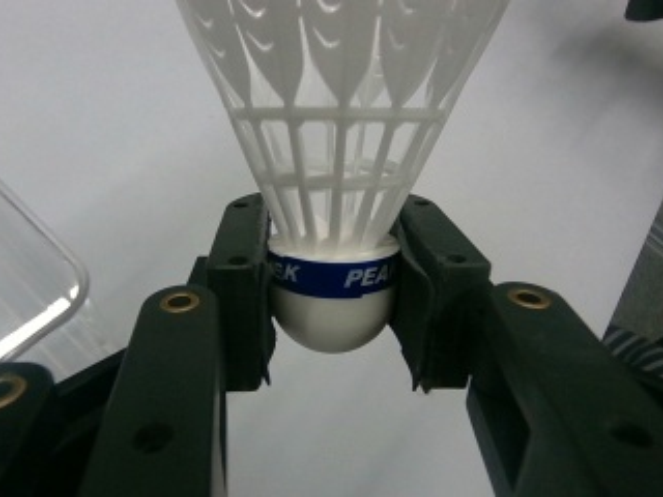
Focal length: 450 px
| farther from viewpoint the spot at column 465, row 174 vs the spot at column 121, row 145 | The spot at column 465, row 174 |
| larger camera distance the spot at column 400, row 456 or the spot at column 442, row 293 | The spot at column 400, row 456 |
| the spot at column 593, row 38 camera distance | 0.392 meters |
